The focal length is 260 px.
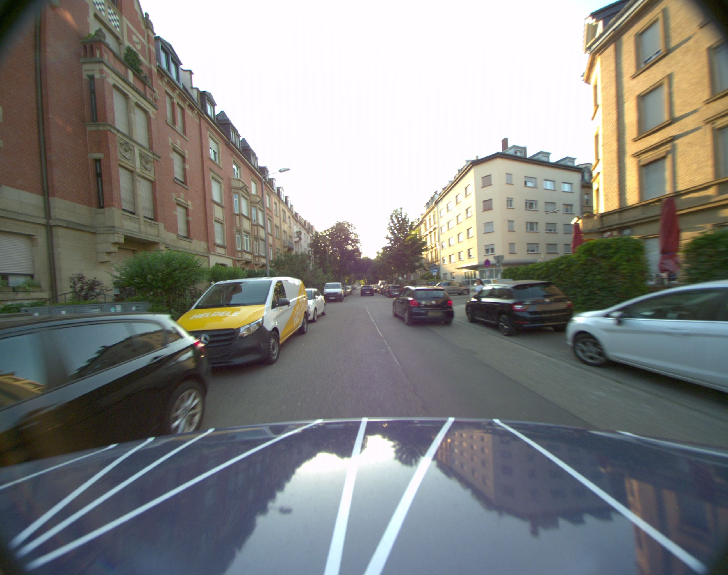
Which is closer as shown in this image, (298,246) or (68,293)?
(68,293)

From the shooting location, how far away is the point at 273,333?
5254mm

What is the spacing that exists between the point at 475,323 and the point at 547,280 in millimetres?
4944

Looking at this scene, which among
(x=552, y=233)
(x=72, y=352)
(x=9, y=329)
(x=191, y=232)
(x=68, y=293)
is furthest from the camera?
(x=552, y=233)

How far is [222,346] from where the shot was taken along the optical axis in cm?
445

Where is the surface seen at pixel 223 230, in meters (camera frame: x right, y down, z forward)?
(-12.29, -5.19, 22.20)

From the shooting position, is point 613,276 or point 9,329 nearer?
point 9,329

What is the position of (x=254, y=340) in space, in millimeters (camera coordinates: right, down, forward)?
(-2047, 918, 4708)

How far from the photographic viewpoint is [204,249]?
19.4 meters

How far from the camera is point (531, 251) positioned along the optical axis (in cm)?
3283

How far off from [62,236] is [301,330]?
1032 cm

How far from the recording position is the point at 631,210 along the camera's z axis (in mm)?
14259

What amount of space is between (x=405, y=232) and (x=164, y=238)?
873 inches

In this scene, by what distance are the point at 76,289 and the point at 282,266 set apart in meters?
14.4

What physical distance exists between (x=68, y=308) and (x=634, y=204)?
1007 inches

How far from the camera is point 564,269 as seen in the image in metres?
10.1

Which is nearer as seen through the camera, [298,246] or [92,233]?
[92,233]

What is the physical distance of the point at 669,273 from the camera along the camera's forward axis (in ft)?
32.3

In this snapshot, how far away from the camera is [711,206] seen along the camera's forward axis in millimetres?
10872

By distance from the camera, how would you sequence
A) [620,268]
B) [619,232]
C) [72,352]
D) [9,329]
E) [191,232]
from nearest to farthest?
[72,352] → [9,329] → [620,268] → [619,232] → [191,232]

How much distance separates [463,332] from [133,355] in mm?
8229

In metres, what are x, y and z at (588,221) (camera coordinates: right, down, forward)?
(14.22, -4.39, 16.29)

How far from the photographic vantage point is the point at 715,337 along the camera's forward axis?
2.82 metres
